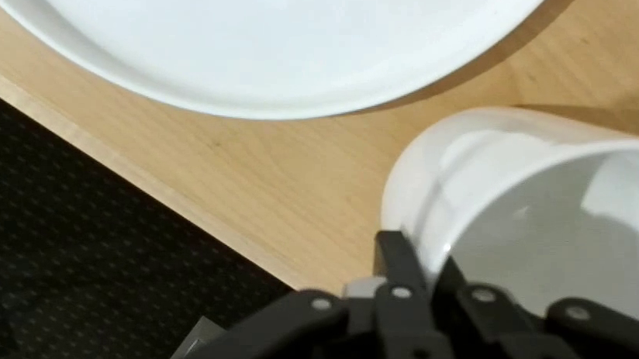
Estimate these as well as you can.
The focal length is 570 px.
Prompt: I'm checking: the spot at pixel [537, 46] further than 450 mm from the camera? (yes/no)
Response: no

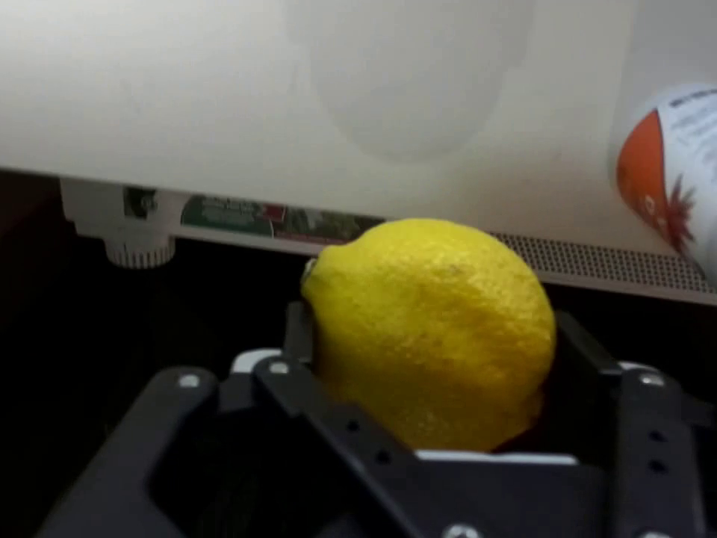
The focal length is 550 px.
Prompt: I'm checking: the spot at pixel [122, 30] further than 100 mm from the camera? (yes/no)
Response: yes

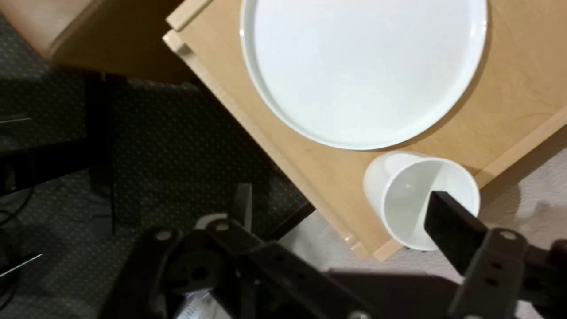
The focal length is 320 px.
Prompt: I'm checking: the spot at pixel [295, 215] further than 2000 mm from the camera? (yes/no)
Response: no

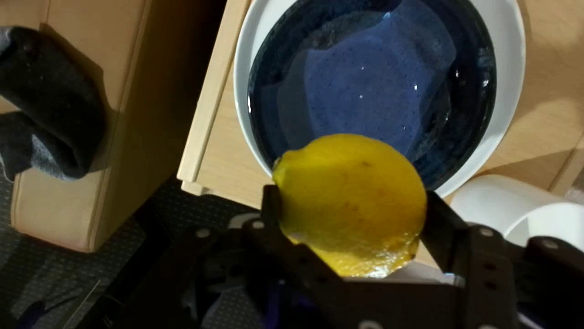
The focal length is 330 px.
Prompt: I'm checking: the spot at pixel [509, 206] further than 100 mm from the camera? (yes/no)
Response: yes

